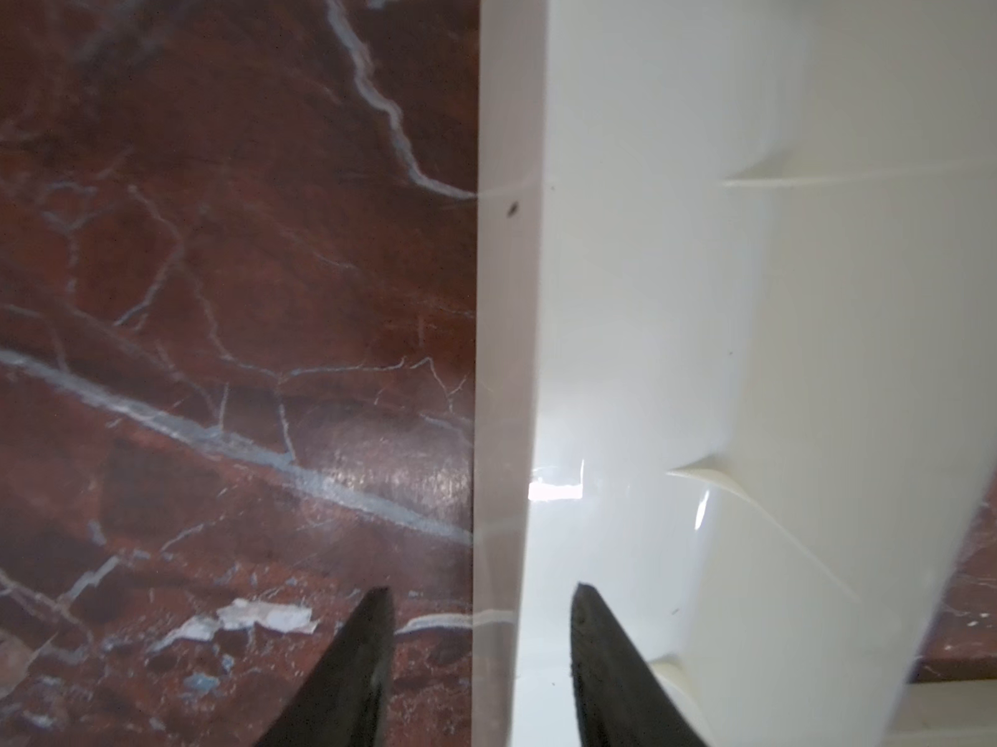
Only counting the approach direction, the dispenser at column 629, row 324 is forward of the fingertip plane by 6 cm.
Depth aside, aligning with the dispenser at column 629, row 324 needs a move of 5 cm to the right and 4 cm up.
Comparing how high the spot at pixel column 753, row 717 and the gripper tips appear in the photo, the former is lower.
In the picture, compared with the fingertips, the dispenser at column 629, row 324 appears higher.
